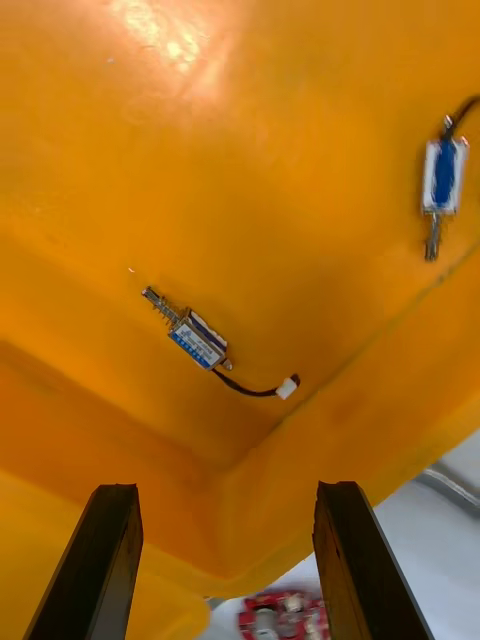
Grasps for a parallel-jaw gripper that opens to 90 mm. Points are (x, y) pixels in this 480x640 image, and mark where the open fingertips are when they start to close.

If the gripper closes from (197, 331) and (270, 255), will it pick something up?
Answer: No

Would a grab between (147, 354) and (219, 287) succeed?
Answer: Yes

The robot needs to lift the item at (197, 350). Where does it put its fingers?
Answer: [[175, 356], [222, 311]]

